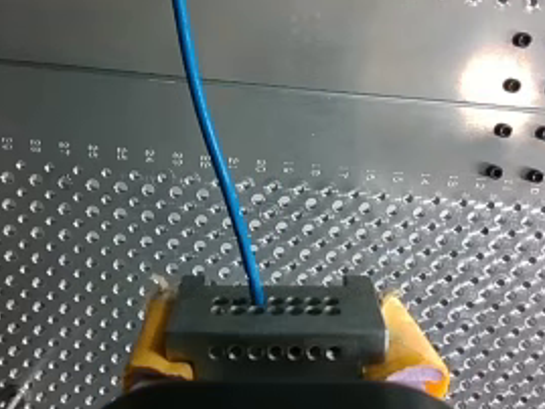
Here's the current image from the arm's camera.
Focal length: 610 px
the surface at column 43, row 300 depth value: 46.4 cm
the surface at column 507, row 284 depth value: 46.6 cm
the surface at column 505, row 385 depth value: 49.0 cm
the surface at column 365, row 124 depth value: 43.2 cm
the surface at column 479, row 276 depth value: 46.4 cm
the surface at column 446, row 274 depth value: 46.4 cm
